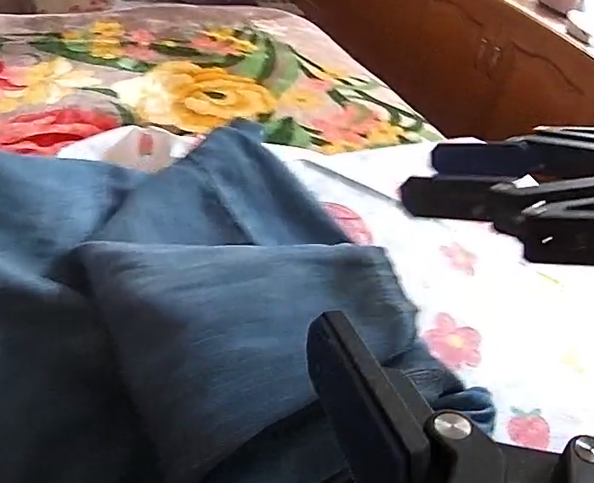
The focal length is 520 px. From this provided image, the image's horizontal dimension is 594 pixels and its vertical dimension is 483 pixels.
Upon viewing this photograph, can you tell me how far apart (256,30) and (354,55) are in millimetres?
693

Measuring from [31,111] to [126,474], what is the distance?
84.6cm

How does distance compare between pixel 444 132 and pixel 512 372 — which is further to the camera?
pixel 444 132

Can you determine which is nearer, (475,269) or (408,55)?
(475,269)

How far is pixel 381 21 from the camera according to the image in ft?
5.931

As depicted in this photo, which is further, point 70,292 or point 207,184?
point 207,184

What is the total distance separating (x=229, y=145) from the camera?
297 millimetres

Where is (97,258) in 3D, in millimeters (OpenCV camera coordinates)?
(-82, 8, 206)

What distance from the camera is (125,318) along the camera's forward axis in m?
0.184

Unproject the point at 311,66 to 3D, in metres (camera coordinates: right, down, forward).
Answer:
(0.050, -0.434, 1.286)

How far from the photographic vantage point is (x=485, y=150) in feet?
0.814

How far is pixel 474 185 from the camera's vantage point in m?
0.219

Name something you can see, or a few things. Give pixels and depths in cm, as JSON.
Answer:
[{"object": "wooden cabinet", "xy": [455, 26], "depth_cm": 156.6}, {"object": "flowered blanket", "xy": [72, 87], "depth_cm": 94.2}]

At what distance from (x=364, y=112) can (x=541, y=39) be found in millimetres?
658

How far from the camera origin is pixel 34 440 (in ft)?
0.567

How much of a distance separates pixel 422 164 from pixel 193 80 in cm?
73.0

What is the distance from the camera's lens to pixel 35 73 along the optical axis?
94.7 centimetres

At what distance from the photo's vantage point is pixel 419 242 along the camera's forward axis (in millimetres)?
401
